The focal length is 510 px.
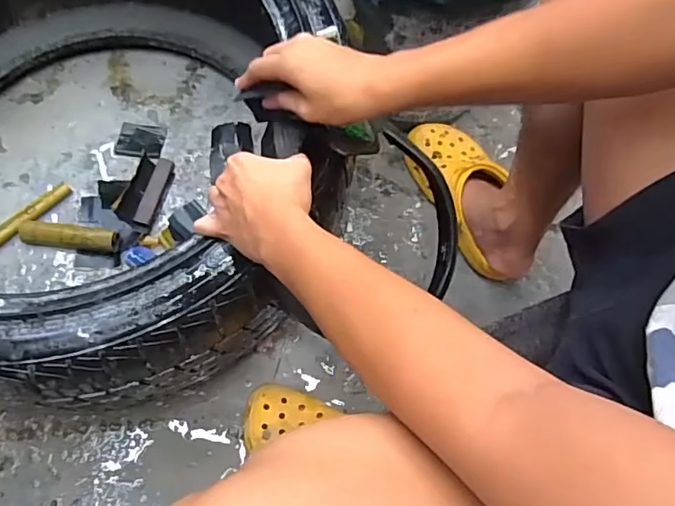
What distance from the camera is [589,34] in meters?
0.346

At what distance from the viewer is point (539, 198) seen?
605 mm

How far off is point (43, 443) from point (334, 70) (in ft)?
1.866

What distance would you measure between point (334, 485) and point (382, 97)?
0.304 metres

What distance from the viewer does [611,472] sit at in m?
0.179

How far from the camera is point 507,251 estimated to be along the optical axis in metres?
0.687

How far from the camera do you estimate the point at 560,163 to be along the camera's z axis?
561 mm

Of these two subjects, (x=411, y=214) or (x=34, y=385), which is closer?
(x=34, y=385)

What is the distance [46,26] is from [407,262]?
0.714m

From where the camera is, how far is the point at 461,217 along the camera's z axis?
72.4 cm

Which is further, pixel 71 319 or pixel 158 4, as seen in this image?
pixel 158 4

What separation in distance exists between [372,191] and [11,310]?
52.3 cm

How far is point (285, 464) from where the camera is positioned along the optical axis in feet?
0.776

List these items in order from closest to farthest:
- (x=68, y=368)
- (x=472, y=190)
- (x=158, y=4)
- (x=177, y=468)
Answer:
(x=68, y=368), (x=177, y=468), (x=472, y=190), (x=158, y=4)

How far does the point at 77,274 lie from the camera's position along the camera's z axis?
70.7cm

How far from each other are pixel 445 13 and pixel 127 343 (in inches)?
19.85

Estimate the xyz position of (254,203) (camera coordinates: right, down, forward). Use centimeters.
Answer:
(-7.0, -4.0, 41.9)

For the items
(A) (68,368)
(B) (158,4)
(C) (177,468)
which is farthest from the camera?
(B) (158,4)

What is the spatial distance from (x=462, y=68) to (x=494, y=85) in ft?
0.085

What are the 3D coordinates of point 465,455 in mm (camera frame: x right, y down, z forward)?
(55, 89, 226)

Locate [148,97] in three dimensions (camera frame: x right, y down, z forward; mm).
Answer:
(-316, -256, 830)

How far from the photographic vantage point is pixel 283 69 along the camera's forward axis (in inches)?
17.18

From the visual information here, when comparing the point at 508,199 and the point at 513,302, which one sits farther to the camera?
the point at 513,302
